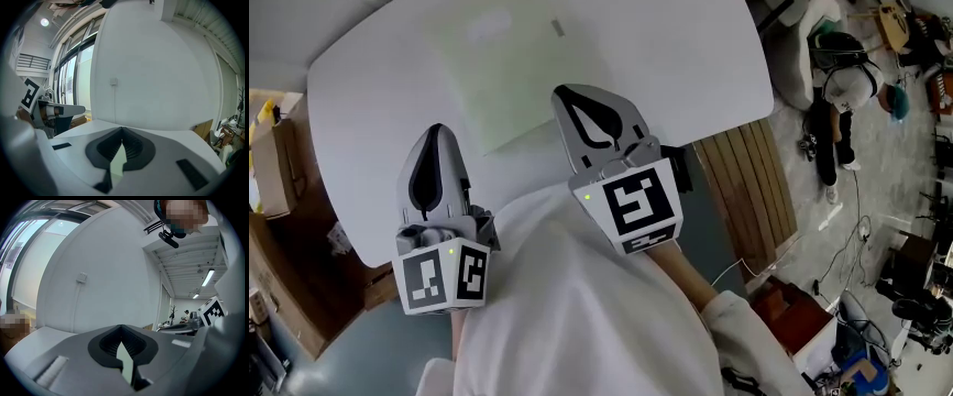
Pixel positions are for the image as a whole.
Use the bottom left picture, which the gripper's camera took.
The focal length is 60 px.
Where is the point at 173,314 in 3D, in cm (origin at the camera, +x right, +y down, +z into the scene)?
(272.0, 88.4, 232.7)

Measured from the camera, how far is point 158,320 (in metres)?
2.188

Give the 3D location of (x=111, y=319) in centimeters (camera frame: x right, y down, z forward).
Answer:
(-11.6, 25.2, 63.3)

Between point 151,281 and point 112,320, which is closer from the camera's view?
point 112,320

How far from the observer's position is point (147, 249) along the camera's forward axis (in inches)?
42.59

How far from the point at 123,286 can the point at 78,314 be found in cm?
58.4

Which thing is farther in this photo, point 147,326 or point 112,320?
point 147,326

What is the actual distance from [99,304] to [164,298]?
122.86 inches

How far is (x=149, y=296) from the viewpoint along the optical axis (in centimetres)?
116.7

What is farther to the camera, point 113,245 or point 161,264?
point 161,264

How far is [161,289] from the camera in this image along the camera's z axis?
165.1cm

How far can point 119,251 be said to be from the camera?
2.223 feet

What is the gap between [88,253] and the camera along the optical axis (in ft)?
1.524

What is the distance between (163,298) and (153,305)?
5.637ft

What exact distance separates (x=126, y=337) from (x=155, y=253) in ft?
6.774

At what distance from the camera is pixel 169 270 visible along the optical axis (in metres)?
1.793

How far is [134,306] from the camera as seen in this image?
0.859m
